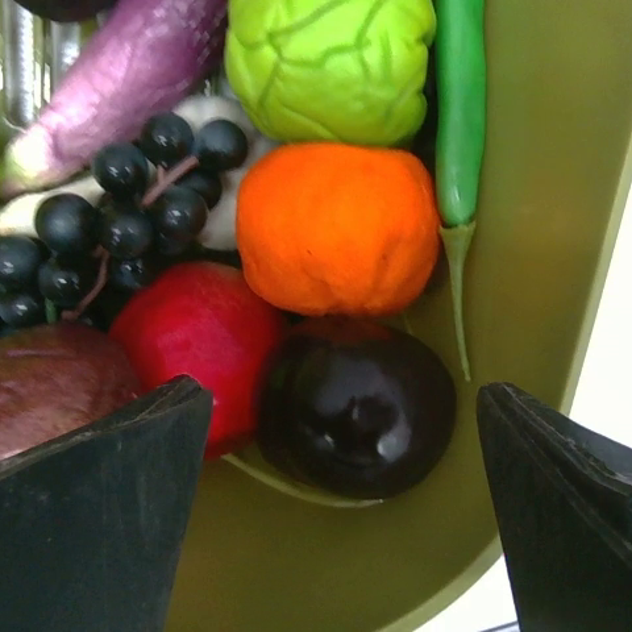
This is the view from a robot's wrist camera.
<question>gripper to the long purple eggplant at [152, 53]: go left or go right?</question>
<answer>Relative to the end effector, the long purple eggplant falls on the left.</answer>
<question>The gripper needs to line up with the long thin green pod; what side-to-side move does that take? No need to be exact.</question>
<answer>For the fingers to line up with the long thin green pod, the hand should shift 4cm right.</answer>
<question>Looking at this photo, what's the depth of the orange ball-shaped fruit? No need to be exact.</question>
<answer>The estimated depth of the orange ball-shaped fruit from the camera is 17cm.</answer>
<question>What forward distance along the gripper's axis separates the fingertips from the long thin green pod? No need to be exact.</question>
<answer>Counting only the direction the gripper points, the long thin green pod is ahead of the jaw tips by 10cm.</answer>
